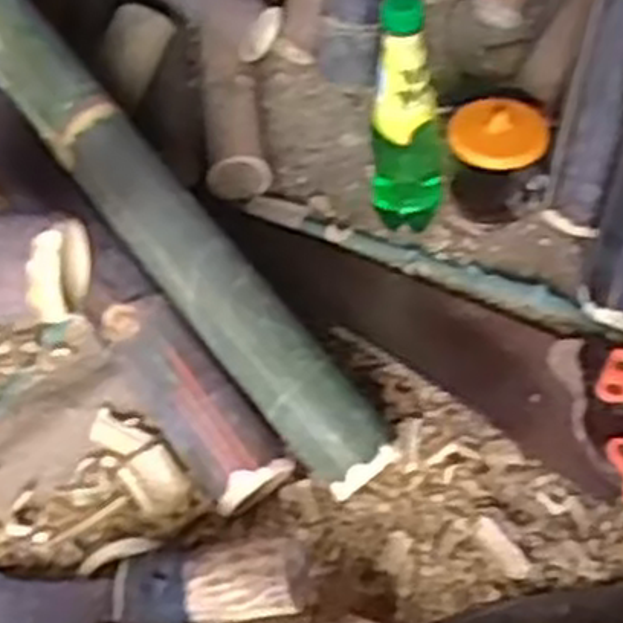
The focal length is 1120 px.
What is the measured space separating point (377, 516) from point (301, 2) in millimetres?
524

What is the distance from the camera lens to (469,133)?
2.895ft

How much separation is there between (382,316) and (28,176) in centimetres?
28.8

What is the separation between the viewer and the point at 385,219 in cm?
93.6

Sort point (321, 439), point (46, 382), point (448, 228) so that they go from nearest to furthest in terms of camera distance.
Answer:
point (321, 439) → point (46, 382) → point (448, 228)

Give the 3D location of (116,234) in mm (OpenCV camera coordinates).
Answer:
(-138, -55, 795)

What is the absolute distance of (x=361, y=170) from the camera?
97.8 cm

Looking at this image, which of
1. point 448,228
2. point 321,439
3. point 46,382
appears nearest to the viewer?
point 321,439

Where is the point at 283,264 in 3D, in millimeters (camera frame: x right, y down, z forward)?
(-23, -38, 905)

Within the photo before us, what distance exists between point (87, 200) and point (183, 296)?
3.91 inches

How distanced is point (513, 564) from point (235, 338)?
0.234 m

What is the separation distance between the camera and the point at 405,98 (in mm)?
834

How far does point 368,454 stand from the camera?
28.82 inches

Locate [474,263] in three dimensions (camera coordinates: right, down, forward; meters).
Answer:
(0.132, -0.039, 0.916)

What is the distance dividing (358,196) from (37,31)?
0.302m

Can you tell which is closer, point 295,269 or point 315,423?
point 315,423

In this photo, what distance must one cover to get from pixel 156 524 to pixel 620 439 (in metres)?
0.318

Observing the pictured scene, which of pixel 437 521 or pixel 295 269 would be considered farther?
pixel 295 269

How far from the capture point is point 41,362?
2.826 ft

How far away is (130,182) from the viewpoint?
0.785 metres

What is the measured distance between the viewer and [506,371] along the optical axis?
0.832 m

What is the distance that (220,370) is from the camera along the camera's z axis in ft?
2.532
